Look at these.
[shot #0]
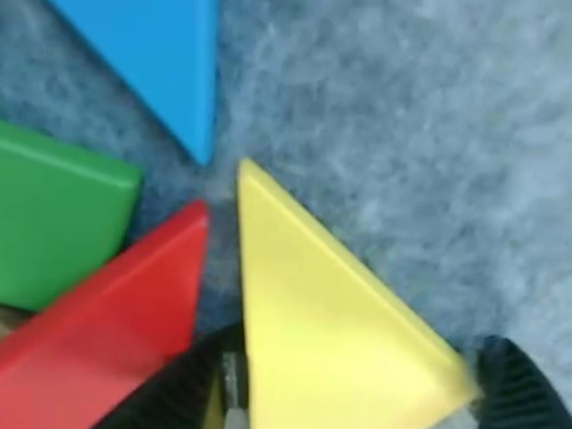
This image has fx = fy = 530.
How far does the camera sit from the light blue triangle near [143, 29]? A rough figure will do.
3 inches

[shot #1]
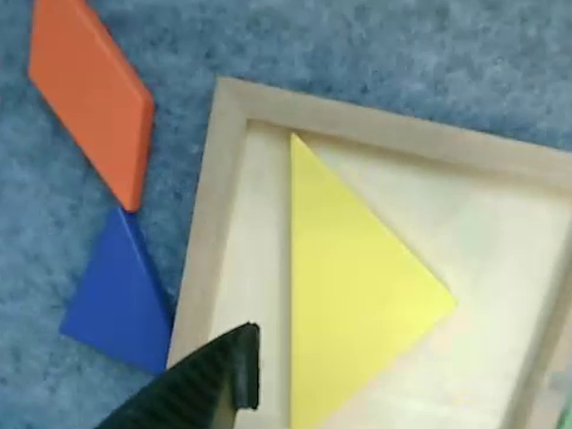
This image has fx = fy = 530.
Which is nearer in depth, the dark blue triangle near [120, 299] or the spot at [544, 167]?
the spot at [544, 167]

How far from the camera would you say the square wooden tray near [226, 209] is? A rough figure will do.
6 inches

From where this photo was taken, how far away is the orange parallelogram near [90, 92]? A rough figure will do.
6 inches

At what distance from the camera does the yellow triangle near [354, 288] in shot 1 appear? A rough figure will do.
6 inches

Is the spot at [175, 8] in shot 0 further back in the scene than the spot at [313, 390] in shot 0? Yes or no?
no

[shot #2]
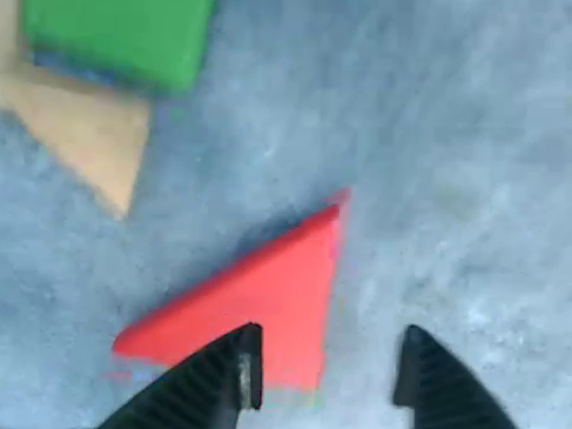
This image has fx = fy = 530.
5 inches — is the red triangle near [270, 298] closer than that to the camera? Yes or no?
no

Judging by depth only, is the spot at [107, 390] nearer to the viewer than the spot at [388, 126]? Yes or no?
no

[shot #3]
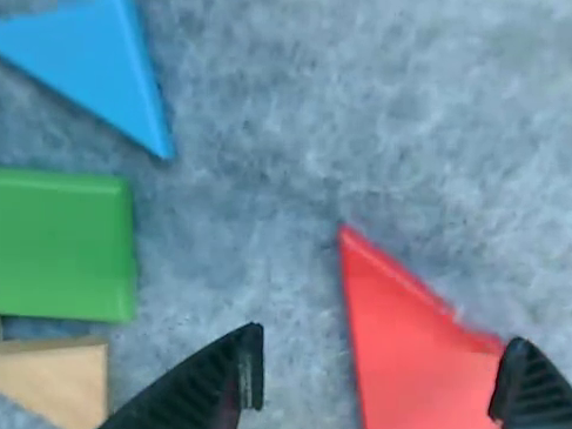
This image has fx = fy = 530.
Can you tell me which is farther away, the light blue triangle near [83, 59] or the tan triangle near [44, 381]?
the tan triangle

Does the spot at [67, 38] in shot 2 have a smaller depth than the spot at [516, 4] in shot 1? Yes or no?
yes

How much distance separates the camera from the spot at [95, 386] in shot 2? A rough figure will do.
7 inches

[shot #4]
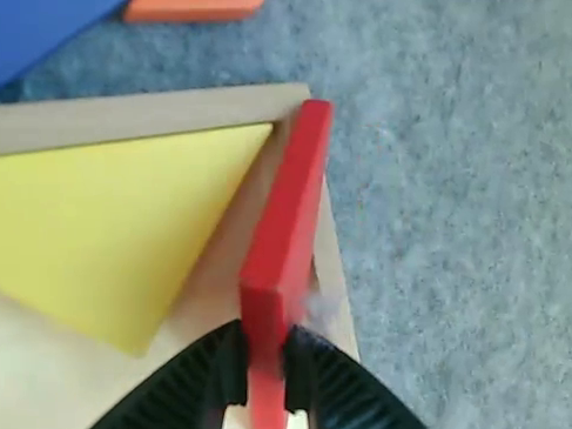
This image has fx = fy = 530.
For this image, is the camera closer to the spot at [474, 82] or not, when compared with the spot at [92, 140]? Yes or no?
no

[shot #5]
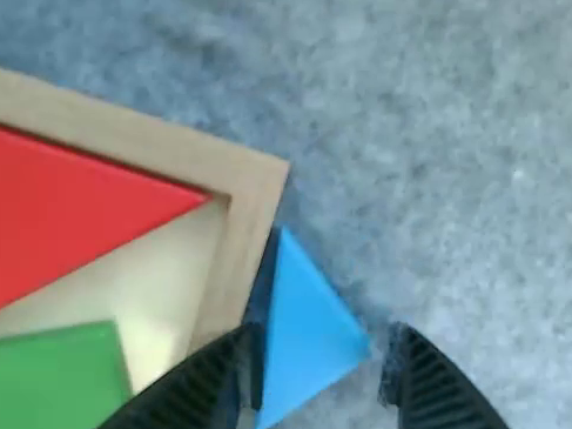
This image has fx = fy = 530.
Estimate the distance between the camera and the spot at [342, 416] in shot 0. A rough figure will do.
4 inches

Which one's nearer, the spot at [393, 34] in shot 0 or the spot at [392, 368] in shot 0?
the spot at [393, 34] in shot 0

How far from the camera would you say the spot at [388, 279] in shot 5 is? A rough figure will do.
5 inches

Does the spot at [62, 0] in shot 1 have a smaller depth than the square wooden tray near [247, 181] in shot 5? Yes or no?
no

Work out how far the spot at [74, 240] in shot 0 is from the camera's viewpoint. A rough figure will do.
4 inches

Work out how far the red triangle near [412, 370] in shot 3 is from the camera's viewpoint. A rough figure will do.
5 inches

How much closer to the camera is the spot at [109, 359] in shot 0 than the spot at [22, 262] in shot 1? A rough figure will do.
3 inches

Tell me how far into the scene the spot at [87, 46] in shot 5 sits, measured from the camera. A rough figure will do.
5 inches

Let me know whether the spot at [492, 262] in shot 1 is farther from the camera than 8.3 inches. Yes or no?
no

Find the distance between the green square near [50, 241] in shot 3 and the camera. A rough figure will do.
5 inches

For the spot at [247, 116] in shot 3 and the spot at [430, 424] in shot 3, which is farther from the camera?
the spot at [430, 424] in shot 3

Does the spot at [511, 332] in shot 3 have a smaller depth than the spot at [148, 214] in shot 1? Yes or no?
yes

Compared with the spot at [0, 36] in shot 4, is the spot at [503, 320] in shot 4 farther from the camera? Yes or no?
yes

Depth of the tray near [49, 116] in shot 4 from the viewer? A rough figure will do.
4 inches

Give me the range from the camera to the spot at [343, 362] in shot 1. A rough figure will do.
6 inches

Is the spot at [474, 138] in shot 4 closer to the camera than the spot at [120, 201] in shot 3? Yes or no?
no

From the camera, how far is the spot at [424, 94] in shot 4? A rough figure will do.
7 inches

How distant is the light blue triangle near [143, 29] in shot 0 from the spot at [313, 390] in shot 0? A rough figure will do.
3 inches

